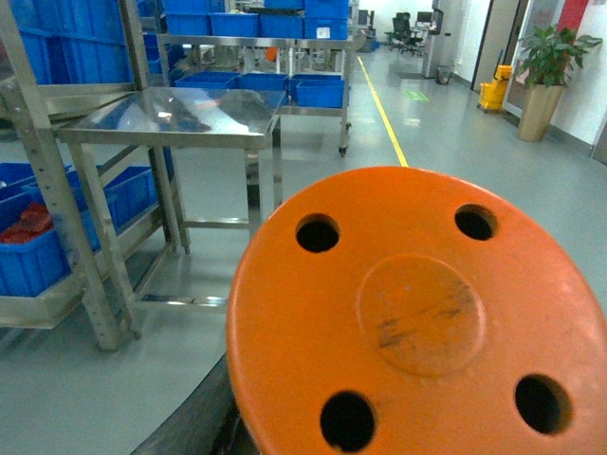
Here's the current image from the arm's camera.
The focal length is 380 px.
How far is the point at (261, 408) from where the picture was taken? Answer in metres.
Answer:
0.063
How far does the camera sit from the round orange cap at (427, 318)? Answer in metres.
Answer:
0.071
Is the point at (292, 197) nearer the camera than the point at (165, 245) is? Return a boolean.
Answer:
true
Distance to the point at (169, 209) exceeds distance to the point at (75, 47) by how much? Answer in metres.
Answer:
0.559
